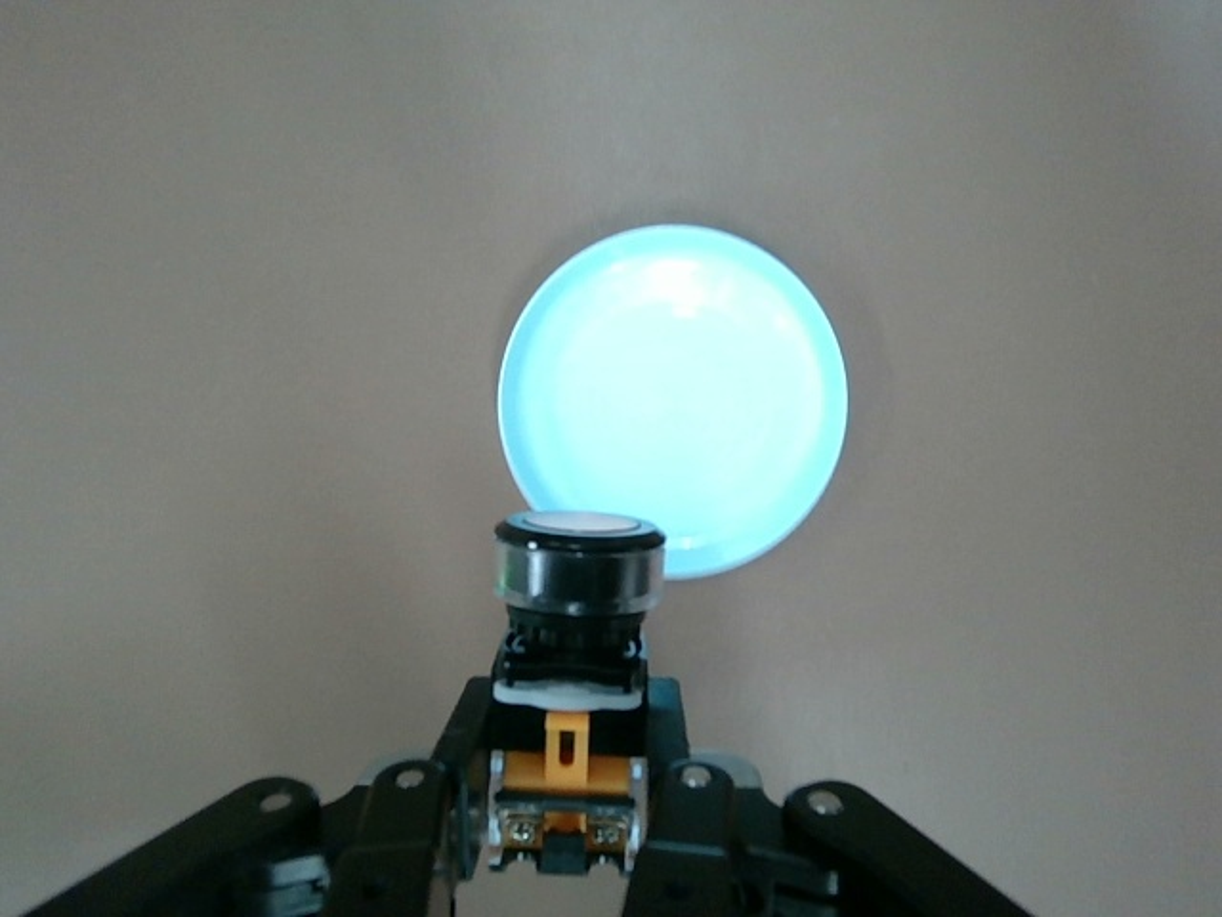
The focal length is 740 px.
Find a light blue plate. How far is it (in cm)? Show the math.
Pixel: (676, 390)
Edge pixels: (522, 314), (831, 473)
Span in pixels = √((831 - 522)² + (473 - 314)²) = 348 px
Real span ≈ 18.5 cm
Depth = focal length × real span / span in pixels = 740 × 18.5 / 348 = 39.3 cm
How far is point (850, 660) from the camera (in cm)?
42.9
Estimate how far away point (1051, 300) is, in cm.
39.7
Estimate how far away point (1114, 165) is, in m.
0.386
